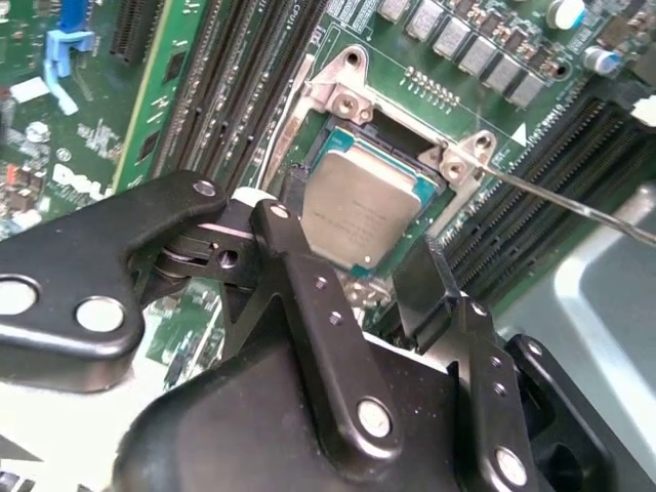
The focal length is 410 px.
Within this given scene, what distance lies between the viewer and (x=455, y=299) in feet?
0.399

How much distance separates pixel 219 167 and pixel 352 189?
2.04 inches

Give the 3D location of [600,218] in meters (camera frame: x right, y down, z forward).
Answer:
(0.067, -0.006, 0.099)

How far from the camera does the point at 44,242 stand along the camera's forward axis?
0.064m

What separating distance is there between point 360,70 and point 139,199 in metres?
0.087

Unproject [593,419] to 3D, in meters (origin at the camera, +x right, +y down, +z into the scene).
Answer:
(0.064, 0.043, 0.096)

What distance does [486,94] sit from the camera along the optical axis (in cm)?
13.9

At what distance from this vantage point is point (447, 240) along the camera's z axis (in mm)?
172

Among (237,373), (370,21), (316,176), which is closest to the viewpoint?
(237,373)

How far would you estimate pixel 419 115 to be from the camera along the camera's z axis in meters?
0.144

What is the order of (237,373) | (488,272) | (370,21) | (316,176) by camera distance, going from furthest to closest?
1. (488,272)
2. (316,176)
3. (370,21)
4. (237,373)

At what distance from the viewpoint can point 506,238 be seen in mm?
168

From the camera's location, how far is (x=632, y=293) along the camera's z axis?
146mm

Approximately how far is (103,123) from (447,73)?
0.418ft

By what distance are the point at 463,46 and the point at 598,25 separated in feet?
0.141

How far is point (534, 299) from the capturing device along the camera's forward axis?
0.589ft

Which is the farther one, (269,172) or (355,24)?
(269,172)

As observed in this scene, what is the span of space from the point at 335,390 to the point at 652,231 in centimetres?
15.1

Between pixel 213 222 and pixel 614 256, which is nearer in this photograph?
pixel 213 222

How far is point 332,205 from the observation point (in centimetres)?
15.6

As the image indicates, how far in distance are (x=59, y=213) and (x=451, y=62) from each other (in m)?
0.171

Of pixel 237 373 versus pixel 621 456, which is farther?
pixel 621 456

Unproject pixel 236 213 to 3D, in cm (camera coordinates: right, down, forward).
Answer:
(-2.4, -0.8, 10.8)
